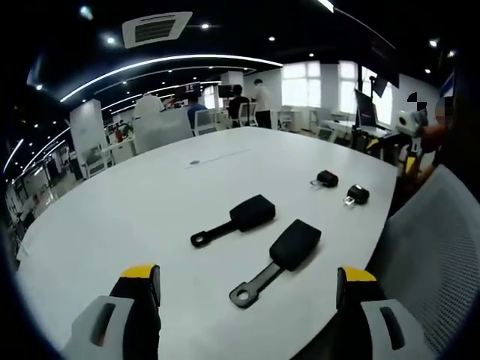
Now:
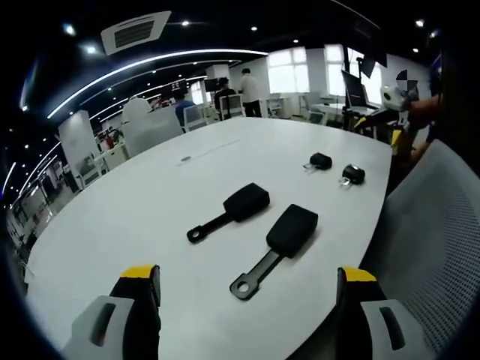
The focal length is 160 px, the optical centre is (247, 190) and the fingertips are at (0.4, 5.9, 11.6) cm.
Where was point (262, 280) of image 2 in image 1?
[262, 290]
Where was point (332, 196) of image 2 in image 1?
[336, 214]
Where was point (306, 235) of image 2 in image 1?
[308, 250]
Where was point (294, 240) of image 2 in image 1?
[296, 254]
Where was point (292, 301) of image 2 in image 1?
[289, 313]
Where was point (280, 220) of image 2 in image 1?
[284, 234]
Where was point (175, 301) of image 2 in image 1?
[175, 300]
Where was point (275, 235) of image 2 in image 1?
[278, 248]
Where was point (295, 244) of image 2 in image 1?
[297, 258]
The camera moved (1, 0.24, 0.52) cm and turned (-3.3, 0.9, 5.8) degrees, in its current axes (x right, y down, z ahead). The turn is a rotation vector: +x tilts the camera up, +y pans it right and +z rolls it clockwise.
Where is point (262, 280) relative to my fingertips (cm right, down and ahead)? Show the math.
Same point in image 1: (262, 290)
Lens distortion: too large to triangulate
Estimated depth ~ 18.1 cm
Right of the camera ~ 1.9 cm
Down from the camera ~ 11.6 cm
From the fingertips = (right, down, depth) - fingertips = (1.9, 11.6, 18.1) - (0.4, 5.9, 11.6) = (1.5, 5.7, 6.5) cm
Between the fingers? no
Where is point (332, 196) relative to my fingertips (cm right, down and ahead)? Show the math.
Same point in image 1: (336, 214)
Lens distortion: too large to triangulate
Estimated depth ~ 29.3 cm
Right of the camera ~ 17.2 cm
Down from the camera ~ 1.1 cm
From the fingertips = (right, down, depth) - fingertips = (17.2, 1.1, 29.3) - (0.4, 5.9, 11.6) = (16.8, -4.8, 17.7) cm
Between the fingers? no
